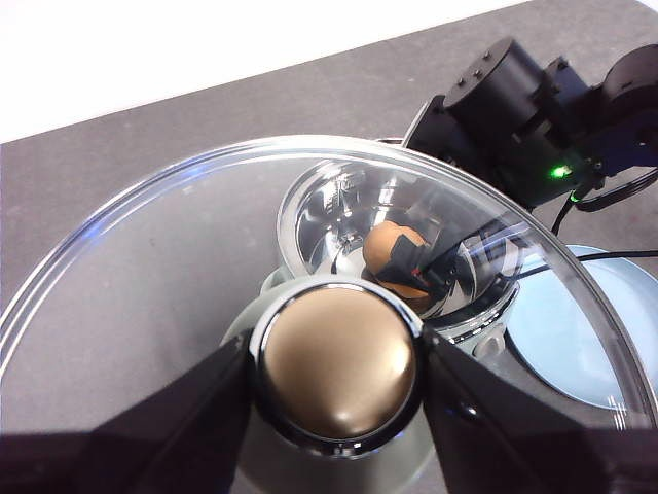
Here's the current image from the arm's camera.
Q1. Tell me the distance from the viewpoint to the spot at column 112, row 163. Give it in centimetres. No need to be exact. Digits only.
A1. 71

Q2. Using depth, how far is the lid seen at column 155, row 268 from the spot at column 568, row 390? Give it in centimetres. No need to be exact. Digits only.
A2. 47

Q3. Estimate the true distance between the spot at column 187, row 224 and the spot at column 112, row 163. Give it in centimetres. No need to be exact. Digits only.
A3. 27

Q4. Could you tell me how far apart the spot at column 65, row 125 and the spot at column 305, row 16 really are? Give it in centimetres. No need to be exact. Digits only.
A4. 43

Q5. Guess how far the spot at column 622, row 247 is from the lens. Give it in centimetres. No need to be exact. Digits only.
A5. 60

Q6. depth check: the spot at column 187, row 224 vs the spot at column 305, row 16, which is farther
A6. spot at column 305, row 16

